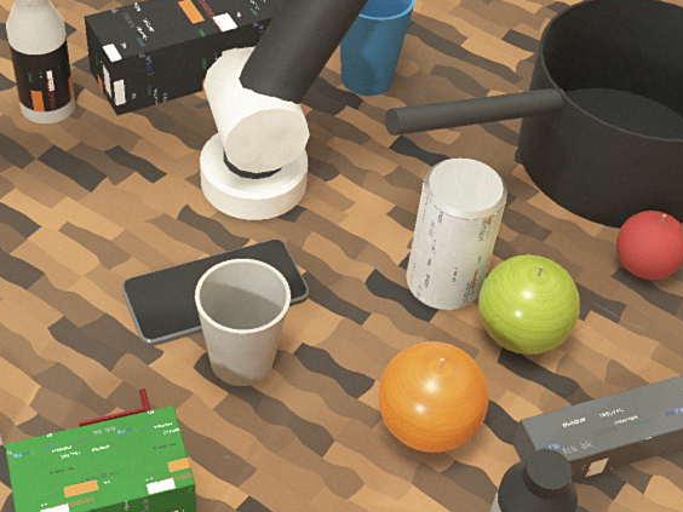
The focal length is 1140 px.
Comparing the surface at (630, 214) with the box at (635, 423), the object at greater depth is the surface at (630, 214).
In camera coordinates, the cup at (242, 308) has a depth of 0.901 m.
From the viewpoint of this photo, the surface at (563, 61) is 1.111 m away.
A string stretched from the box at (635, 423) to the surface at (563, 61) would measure 0.405 m.
